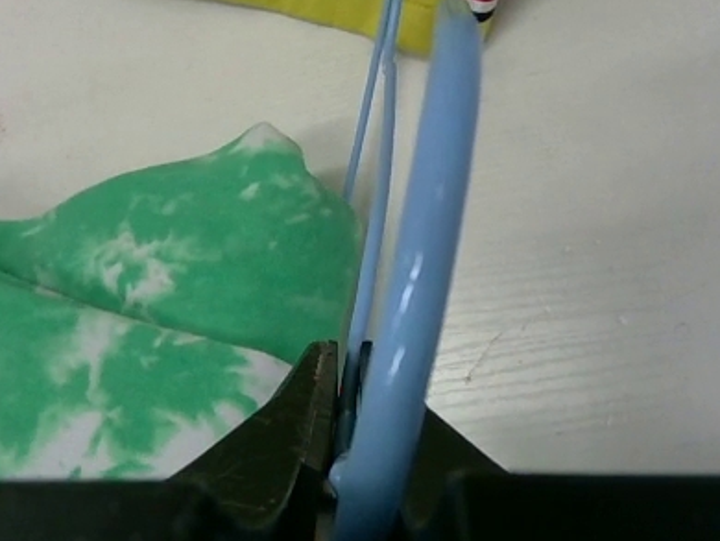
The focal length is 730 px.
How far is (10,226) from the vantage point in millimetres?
292

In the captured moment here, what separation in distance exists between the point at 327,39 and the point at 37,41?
15.9 centimetres

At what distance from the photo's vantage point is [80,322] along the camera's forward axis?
260 millimetres

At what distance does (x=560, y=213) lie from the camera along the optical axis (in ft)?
0.873

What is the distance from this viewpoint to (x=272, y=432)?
96 millimetres

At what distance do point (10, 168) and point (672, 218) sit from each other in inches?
11.72

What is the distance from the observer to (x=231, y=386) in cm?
24.9

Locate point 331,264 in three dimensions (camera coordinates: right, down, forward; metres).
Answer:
(-0.011, -0.002, 0.275)

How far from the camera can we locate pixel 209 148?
319 mm

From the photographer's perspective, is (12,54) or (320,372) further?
(12,54)

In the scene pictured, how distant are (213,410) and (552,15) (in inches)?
7.73

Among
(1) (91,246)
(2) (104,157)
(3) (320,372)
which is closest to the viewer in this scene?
(3) (320,372)

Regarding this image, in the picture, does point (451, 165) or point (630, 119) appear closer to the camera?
point (451, 165)

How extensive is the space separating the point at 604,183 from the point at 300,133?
124mm

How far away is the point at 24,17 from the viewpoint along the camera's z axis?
0.368 m

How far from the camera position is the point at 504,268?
0.268m

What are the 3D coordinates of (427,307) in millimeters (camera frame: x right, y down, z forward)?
(7, 4, 75)

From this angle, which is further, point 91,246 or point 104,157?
point 104,157

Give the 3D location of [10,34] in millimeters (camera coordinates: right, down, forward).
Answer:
(-181, -122, 369)

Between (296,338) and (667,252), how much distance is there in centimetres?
13.5

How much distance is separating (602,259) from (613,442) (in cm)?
6.3

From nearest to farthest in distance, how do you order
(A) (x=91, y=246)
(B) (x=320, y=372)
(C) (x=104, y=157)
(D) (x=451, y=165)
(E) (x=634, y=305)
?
(D) (x=451, y=165) < (B) (x=320, y=372) < (E) (x=634, y=305) < (A) (x=91, y=246) < (C) (x=104, y=157)

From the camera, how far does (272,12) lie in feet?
1.060
